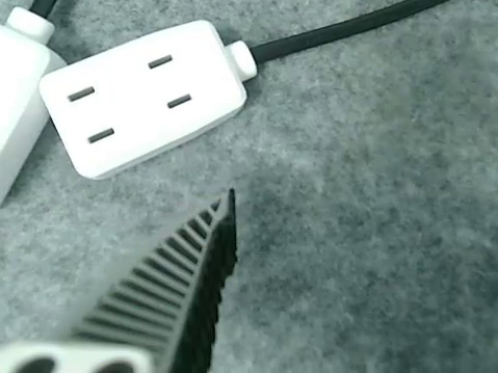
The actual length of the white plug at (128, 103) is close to 5.7 cm.
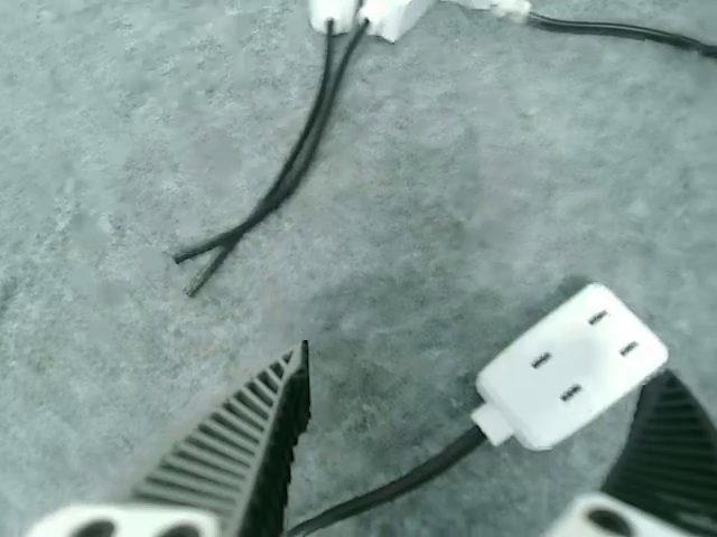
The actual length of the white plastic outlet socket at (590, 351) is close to 5.6 cm.
